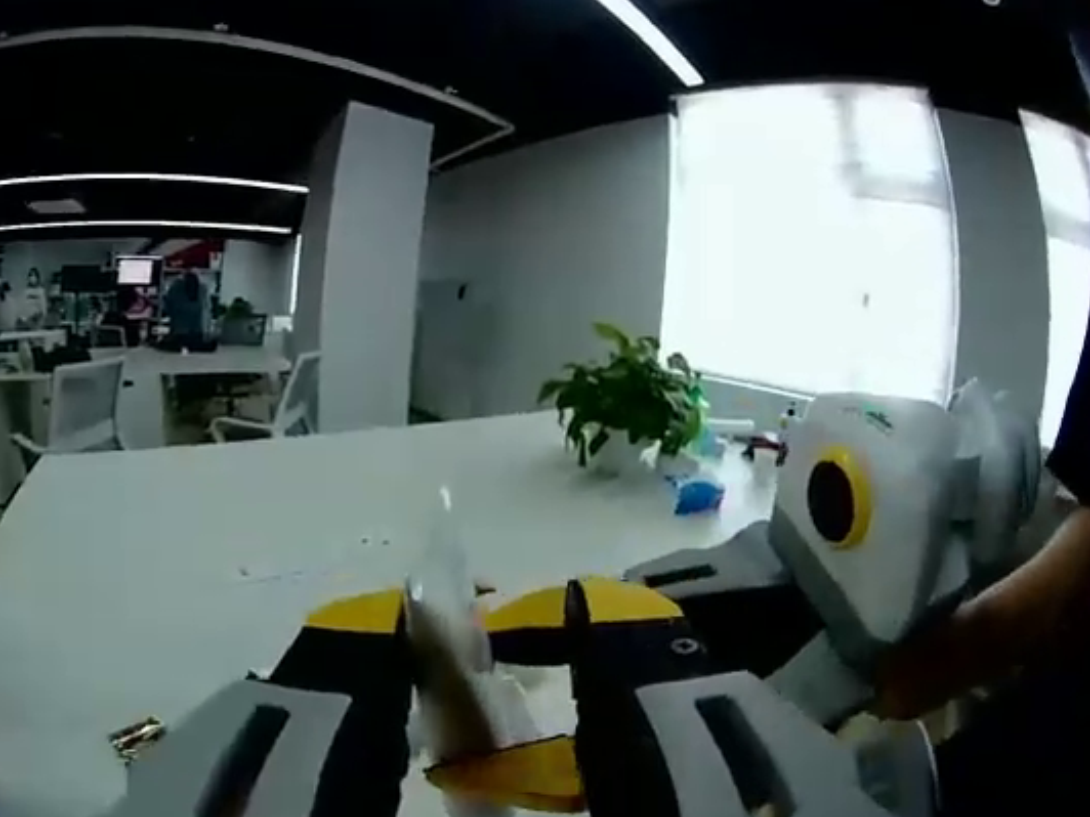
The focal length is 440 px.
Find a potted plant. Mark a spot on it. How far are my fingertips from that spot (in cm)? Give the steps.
Where the fingertips would meet: pixel (485, 552), depth ≈ 12.4 cm
Potted plant: pixel (630, 400), depth ≈ 93.9 cm
Ahead = object depth − fingertip depth = 93.9 − 12.4 = 81.5 cm
Right of the fingertips ≈ 30.6 cm
Down from the fingertips ≈ -1.7 cm
Straight-line distance = √(ahead² + right² + down²) = √(81.5² + 30.6² + (-1.7)²) = 87.1 cm
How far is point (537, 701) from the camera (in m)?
0.34
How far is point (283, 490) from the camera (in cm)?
75.5
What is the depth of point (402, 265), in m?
3.04
